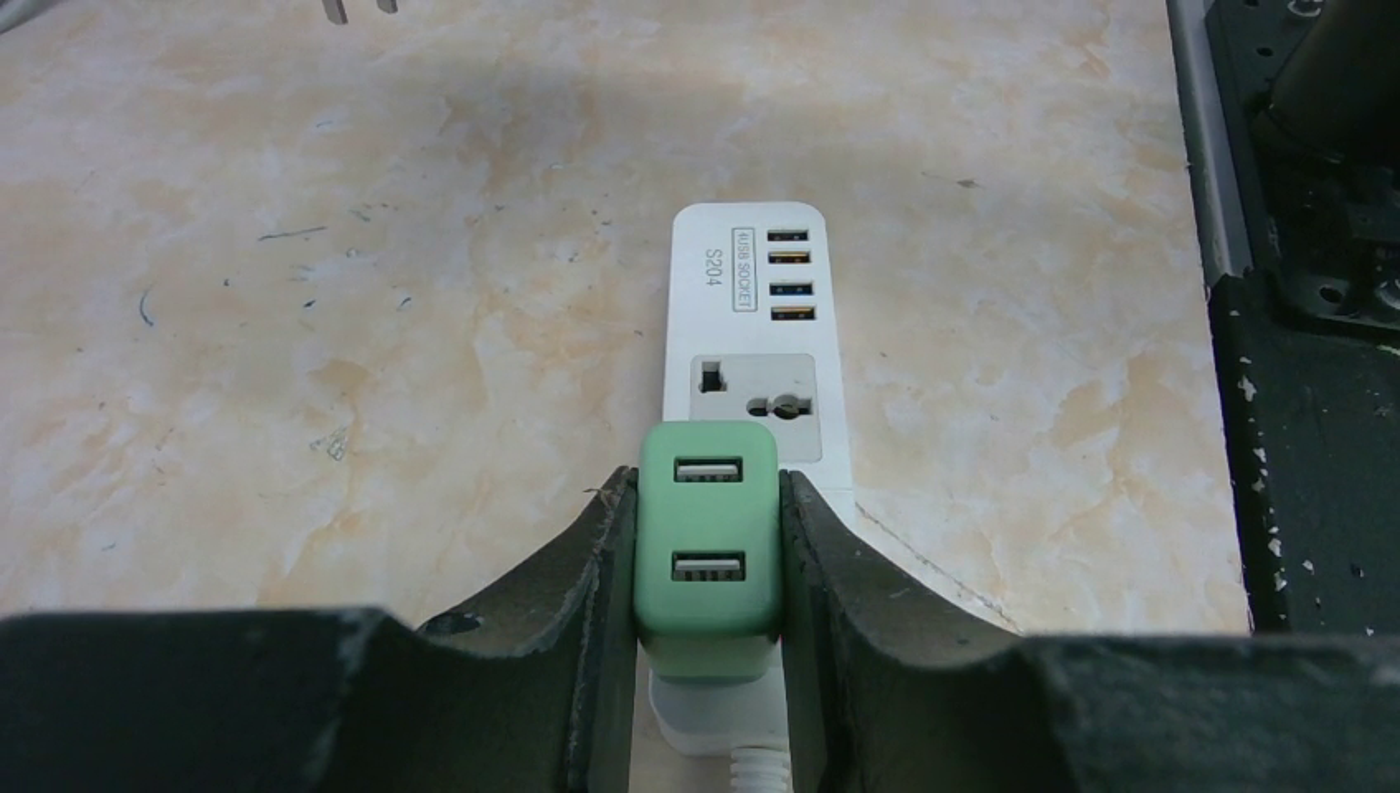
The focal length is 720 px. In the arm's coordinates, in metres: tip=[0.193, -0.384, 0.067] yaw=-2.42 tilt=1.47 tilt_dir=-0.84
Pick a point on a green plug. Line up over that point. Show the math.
Green plug: pixel (707, 587)
Spot straight below the gripper: (711, 489)
Gap right in the picture ≈ 0.000 m
Gap up in the picture ≈ -0.027 m
Picture right, in the arm's axes = (cos(yaw), sin(yaw)) = (cos(-2.42), sin(-2.42)) = (-0.751, -0.661)
Picture up, in the arm's axes = (-sin(yaw), cos(yaw)) = (0.661, -0.751)
Move = gap right × picture right + gap up × picture up = 0.000 × (-0.751, -0.661) + (-0.027) × (0.661, -0.751) = (-0.018, 0.020) m
New position = tip + move = (0.193, -0.384) + (-0.018, 0.020) = (0.175, -0.364) m
Distance to move = √((-0.018)² + 0.020²) = 0.027 m
Lined up to begin with (within 0.02 m)? 0.027 ≥ 0.02, so no
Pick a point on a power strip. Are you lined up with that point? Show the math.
Power strip: pixel (750, 309)
Spot straight below the gripper: (711, 489)
Gap right in the picture ≈ 0.010 m
Gap up in the picture ≈ 0.070 m
Picture right, in the arm's axes = (cos(yaw), sin(yaw)) = (cos(-2.42), sin(-2.42)) = (-0.751, -0.661)
Picture up, in the arm's axes = (-sin(yaw), cos(yaw)) = (0.661, -0.751)
Move = gap right × picture right + gap up × picture up = 0.010 × (-0.751, -0.661) + 0.070 × (0.661, -0.751) = (0.039, -0.059) m
New position = tip + move = (0.193, -0.384) + (0.039, -0.059) = (0.232, -0.443) m
Distance to move = √(0.039² + (-0.059)²) = 0.071 m
Lined up (within 0.02 m)? 0.071 ≥ 0.02, so no
